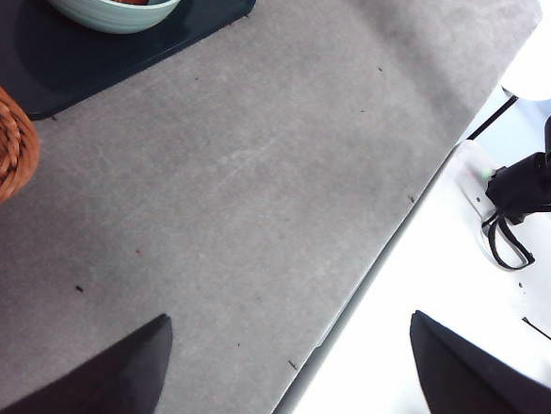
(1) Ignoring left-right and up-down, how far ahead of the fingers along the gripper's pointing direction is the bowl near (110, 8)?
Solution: 211 mm.
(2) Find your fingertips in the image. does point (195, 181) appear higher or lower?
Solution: Higher.
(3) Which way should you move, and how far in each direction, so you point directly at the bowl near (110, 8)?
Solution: Left 121 mm and up 103 mm.
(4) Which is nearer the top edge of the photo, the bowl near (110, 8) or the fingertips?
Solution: The bowl near (110, 8).
